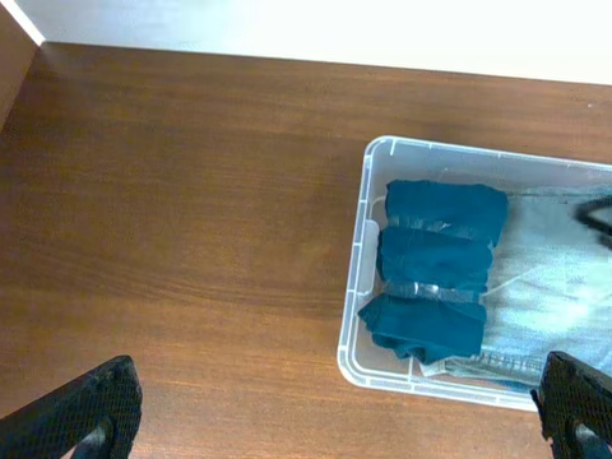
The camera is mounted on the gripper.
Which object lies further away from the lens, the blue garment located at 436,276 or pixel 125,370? the blue garment located at 436,276
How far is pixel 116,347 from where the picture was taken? ~558 mm
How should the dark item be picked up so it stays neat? Lift it gently, keeping it folded.
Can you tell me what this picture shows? A clear plastic bin holding folded dark blue and pale grey-blue fabric sits on a brown wooden surface, with dark gripper parts at the photo's lower corners.
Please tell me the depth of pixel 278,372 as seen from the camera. ~526 mm
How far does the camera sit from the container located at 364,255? ~475 mm
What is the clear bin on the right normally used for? It is normally used for storing and organizing household items.
